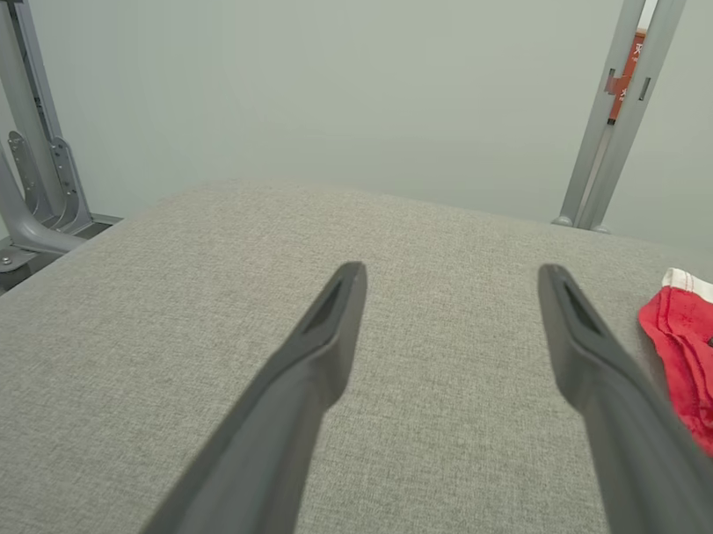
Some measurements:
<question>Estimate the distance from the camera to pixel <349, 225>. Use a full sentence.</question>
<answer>In camera coordinates, pixel <349, 225> has a depth of 417 millimetres.</answer>
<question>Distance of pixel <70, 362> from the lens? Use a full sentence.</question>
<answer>The image puts pixel <70, 362> at a depth of 283 millimetres.</answer>
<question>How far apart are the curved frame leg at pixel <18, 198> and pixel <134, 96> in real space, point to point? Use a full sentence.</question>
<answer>Pixel <134, 96> lies at a distance from the curved frame leg at pixel <18, 198> of about 297 millimetres.</answer>
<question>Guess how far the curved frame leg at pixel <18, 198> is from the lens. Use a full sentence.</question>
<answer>The image puts the curved frame leg at pixel <18, 198> at a depth of 907 millimetres.</answer>
